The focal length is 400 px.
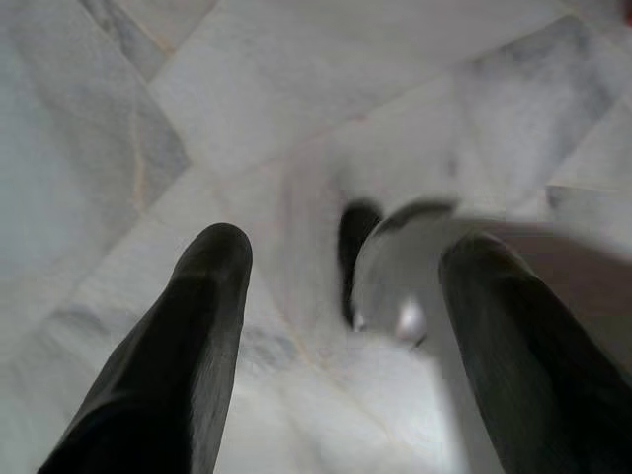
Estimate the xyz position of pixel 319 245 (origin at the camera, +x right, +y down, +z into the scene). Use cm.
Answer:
(-0.8, 1.7, 59.6)

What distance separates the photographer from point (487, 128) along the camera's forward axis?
23.04 inches

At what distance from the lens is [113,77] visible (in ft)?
1.894

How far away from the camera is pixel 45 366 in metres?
0.614

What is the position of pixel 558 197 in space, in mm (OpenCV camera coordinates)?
(346, -55, 595)

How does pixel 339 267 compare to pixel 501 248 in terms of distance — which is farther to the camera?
pixel 339 267

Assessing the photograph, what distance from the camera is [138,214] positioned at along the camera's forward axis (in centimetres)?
59.4

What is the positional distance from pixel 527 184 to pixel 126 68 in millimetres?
610

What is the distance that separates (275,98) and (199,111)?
0.111 meters

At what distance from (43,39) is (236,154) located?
0.323m

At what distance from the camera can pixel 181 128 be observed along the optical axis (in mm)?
584

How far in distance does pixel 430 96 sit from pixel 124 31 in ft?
1.475

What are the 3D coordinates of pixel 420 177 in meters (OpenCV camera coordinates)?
(0.140, -0.083, 0.590)

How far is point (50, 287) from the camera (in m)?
0.604

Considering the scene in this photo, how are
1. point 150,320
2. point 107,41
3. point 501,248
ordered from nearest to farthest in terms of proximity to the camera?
1. point 150,320
2. point 501,248
3. point 107,41

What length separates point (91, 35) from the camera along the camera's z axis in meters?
0.572

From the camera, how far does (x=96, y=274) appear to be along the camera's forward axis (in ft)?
1.977

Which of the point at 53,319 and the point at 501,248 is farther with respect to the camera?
the point at 53,319

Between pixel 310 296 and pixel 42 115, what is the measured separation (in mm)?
477

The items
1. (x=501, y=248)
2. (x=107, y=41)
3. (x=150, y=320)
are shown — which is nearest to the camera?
(x=150, y=320)

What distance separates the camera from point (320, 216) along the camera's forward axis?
593 mm
